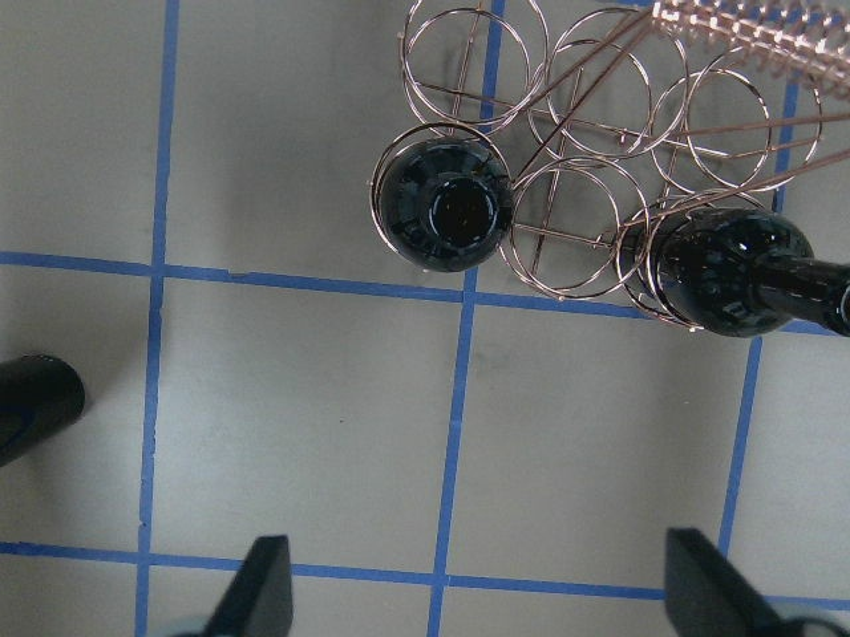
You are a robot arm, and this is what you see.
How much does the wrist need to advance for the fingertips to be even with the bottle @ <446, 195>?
roughly 2.8 in
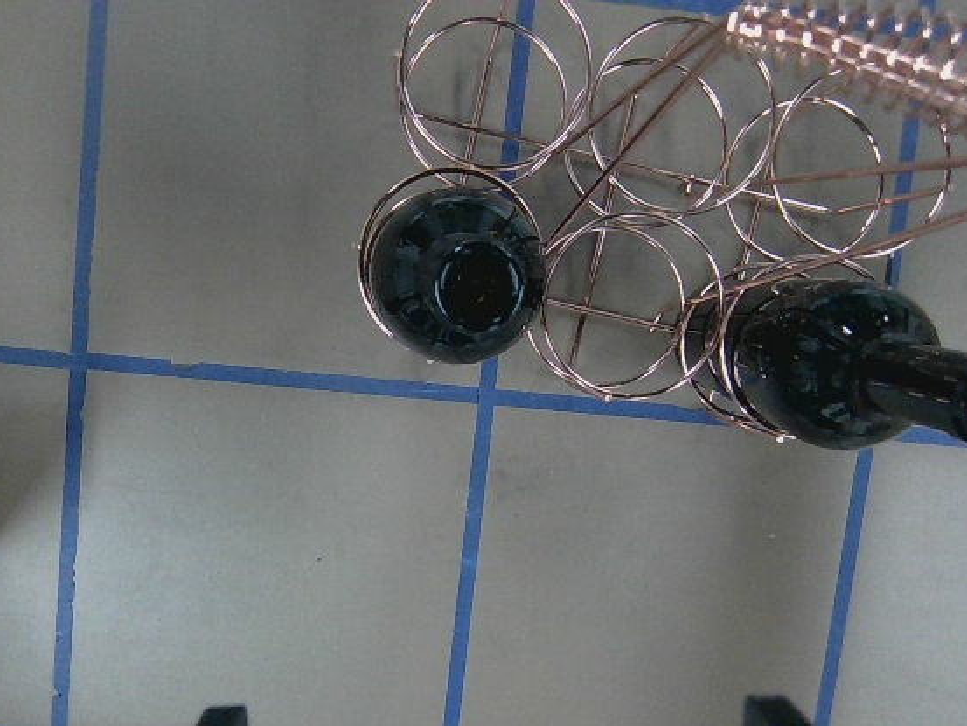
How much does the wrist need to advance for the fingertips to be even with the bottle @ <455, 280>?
roughly 2.9 in
